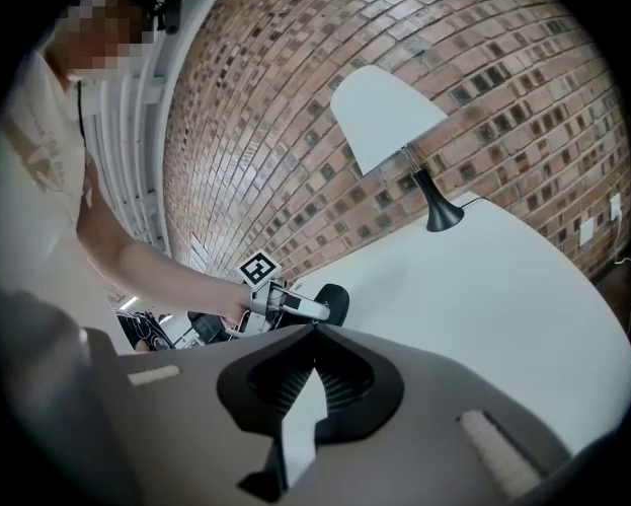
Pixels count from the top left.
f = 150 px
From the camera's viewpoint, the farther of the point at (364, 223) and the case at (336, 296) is the point at (364, 223).
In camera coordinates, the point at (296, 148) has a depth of 47.0 centimetres.
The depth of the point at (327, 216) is 55.5 centimetres.
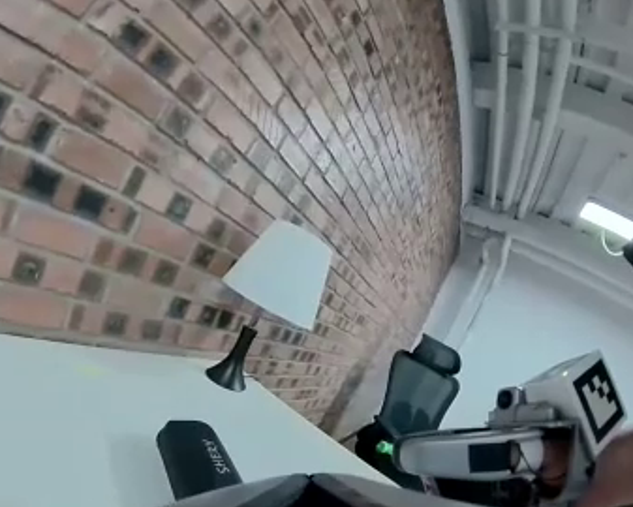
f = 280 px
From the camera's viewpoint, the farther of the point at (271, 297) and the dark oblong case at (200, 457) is the point at (271, 297).
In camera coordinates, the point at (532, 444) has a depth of 13.4 centimetres.
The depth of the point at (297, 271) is 54.1 centimetres.
